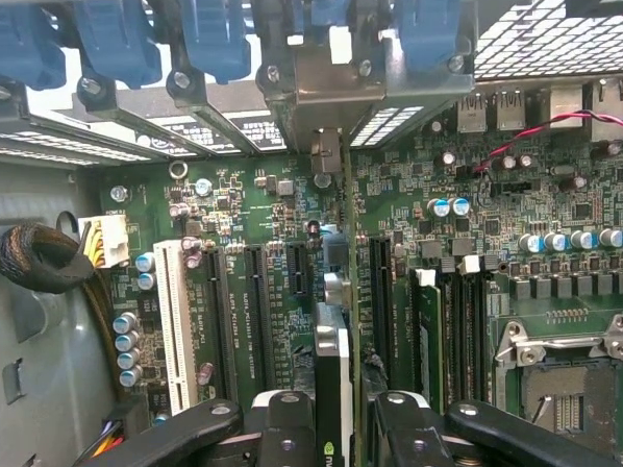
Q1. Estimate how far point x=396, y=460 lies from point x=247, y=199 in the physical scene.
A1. ~146 millimetres

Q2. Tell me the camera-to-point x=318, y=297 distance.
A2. ~206 millimetres

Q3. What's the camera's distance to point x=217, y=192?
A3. ~202 millimetres

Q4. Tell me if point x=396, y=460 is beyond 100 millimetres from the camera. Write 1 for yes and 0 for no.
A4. 0

